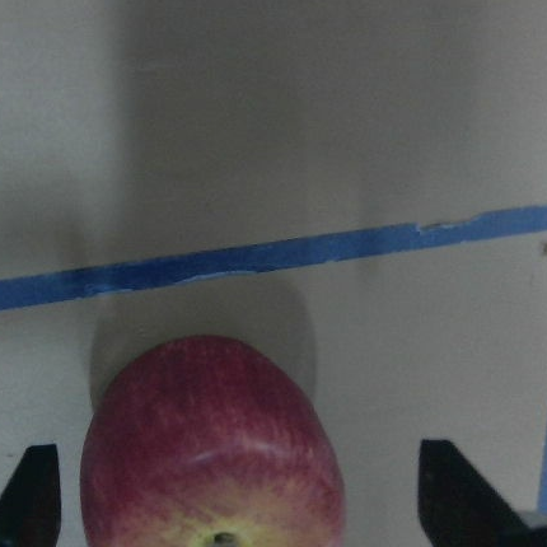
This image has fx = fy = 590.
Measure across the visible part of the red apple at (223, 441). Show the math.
Actual size ~ 6.7 cm
Edge pixels: (85, 441), (328, 441)
Size in the image = 328 - 85 = 243 px
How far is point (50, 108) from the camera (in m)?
0.166
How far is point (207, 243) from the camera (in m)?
0.187
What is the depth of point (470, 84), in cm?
18.5
